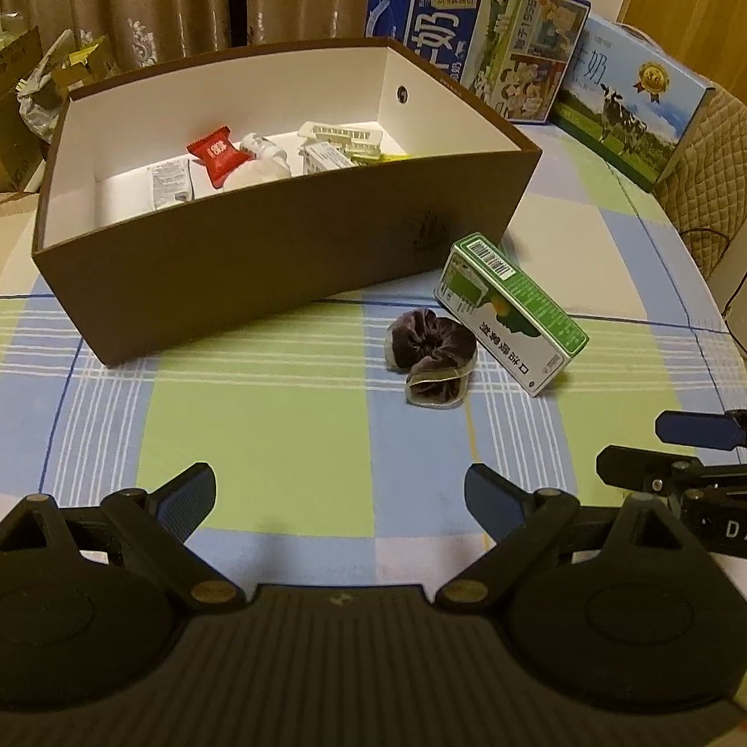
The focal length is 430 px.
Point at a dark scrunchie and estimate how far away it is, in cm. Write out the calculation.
Pixel: (429, 346)
Edges: (384, 344), (470, 372)
Span in the image = sqrt((470 - 384)^2 + (372 - 344)^2) = 90 px
Physical span: about 5.9 cm
Distance = focal length * physical span / span in the image = 430 * 5.9 / 90 = 28.2 cm
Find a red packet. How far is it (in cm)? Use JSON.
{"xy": [215, 151], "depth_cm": 37.4}
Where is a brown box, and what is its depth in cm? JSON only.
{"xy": [142, 281], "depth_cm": 22.7}
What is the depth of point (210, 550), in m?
0.22
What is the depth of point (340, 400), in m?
0.28
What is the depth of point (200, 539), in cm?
22.7
